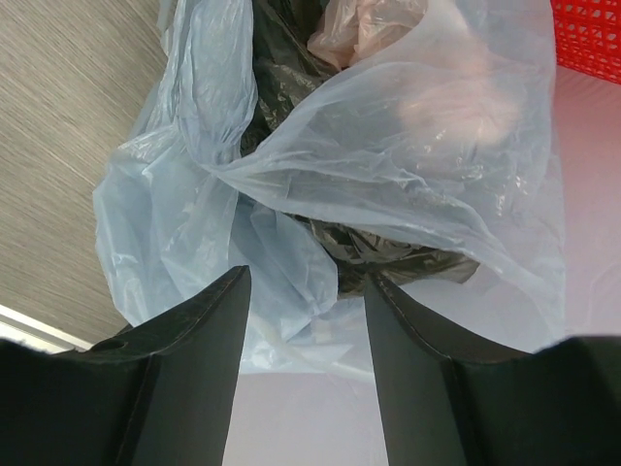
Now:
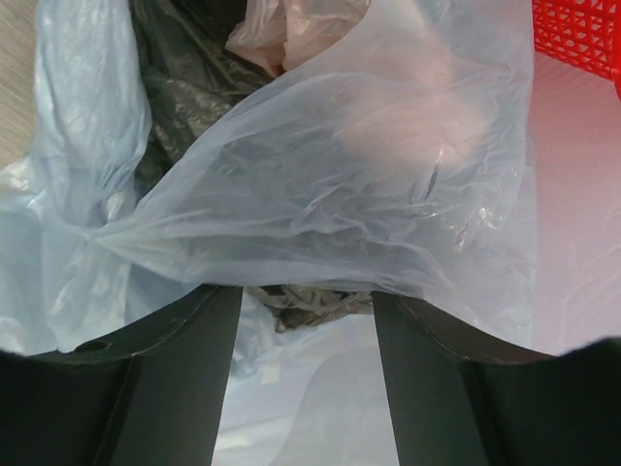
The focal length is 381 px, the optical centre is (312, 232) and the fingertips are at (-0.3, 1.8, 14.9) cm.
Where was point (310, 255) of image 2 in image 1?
[380, 203]
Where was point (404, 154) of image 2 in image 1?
[453, 122]
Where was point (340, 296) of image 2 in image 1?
[395, 248]
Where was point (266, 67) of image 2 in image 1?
[337, 66]
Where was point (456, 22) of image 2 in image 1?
[492, 27]
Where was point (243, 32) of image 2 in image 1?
[322, 37]
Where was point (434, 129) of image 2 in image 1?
[475, 104]
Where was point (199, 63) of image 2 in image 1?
[295, 55]
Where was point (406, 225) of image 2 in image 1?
[456, 186]
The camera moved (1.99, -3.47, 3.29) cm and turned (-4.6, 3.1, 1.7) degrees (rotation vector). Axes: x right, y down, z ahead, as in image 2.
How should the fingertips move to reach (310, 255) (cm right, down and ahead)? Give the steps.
In image 1: (380, 203)
Lens distortion: small
Without the rotation = (380, 203) rotated by (4.6, -3.1, -1.7) degrees = (358, 171)
Disparity in y = 171 - 255 = -84 px
Pixels from centre = 171 - 232 = -61 px
Depth = (focal length * move down - pixels from centre * move ahead) / disparity = (381 * (-3.47) - (-61) * 3.29) / (-84) = (-1322.07 - (-200.69)) / (-84) = -1121.38 / (-84) = 13.3 cm
Right of the camera = (x - centre x) * depth / focal length = (310 - 312) * 13.3 / 381 = -0.1 cm
Down from the camera = (y - centre y) * depth / focal length = (255 - 232) * 13.3 / 381 = 0.8 cm
Offset = (right, down, depth) - fingertips = (-0.1, 0.8, 13.3) - (-0.3, 1.8, 14.9) = (0.2, -1.0, -1.6) cm
If I closed now, would that point be between the fingertips? no
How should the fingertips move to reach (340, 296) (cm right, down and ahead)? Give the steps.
In image 1: (395, 248)
Lens distortion: small
Without the rotation = (395, 248) rotated by (4.6, -3.1, -1.7) degrees = (374, 215)
Disparity in y = 215 - 296 = -81 px
Pixels from centre = 215 - 232 = -17 px
Depth = (focal length * move down - pixels from centre * move ahead) / disparity = (381 * (-3.47) - (-17) * 3.29) / (-81) = (-1322.07 - (-55.93)) / (-81) = -1266.14 / (-81) = 15.6 cm
Right of the camera = (x - centre x) * depth / focal length = (340 - 312) * 15.6 / 381 = 1.1 cm
Down from the camera = (y - centre y) * depth / focal length = (296 - 232) * 15.6 / 381 = 2.6 cm
Offset = (right, down, depth) - fingertips = (1.1, 2.6, 15.6) - (-0.3, 1.8, 14.9) = (1.4, 0.8, 0.7) cm
If I closed now, would that point be between the fingertips? maybe
